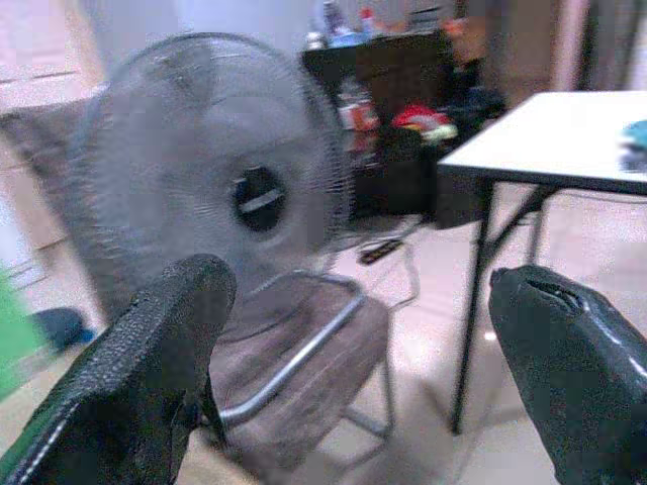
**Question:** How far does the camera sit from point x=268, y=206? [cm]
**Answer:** 58.7

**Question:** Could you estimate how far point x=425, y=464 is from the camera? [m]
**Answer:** 0.910

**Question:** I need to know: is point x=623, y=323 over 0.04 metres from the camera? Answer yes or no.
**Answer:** yes

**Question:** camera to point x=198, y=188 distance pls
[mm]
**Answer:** 549

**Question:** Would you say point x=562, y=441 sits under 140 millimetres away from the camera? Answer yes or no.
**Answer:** yes

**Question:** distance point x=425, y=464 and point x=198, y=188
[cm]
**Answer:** 77.8

